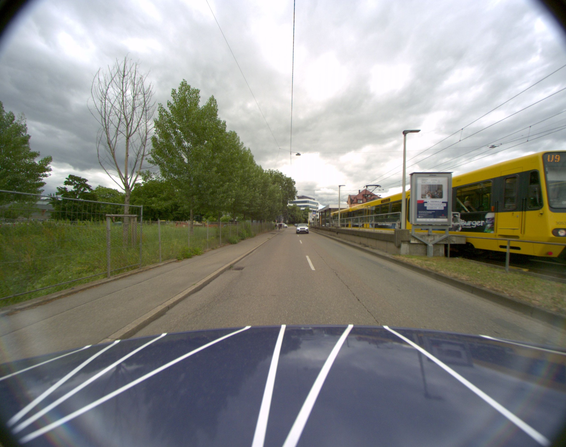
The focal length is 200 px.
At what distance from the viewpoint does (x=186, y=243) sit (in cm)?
912

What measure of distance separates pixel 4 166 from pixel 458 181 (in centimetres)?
2861

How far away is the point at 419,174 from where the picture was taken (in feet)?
24.2

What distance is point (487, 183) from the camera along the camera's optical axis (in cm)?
698

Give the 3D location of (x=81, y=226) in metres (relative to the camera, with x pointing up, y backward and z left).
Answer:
(-0.08, -13.24, 13.47)

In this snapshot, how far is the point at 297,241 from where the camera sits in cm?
1789

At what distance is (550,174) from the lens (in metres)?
5.76

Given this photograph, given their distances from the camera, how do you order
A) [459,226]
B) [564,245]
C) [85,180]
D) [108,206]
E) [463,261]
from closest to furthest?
[564,245] < [459,226] < [463,261] < [85,180] < [108,206]

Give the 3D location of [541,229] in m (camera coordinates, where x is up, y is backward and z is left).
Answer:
(-0.11, -5.54, -7.16)

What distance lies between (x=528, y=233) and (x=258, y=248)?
12.0 m

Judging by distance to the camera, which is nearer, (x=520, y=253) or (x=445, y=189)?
(x=520, y=253)

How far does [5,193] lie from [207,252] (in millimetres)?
16733

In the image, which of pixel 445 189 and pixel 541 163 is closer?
pixel 541 163

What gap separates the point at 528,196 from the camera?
5779 mm

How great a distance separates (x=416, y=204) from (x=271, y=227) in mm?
35975

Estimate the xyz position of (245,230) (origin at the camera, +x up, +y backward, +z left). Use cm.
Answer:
(-44, -1894, 369)

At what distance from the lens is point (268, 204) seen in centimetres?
2771

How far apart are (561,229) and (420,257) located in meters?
3.43

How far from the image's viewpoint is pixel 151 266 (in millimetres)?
7357

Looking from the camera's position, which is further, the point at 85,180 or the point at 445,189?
the point at 85,180

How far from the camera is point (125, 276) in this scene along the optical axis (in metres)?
6.56

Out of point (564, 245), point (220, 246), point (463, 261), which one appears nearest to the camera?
point (564, 245)

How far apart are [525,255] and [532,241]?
0.45 meters
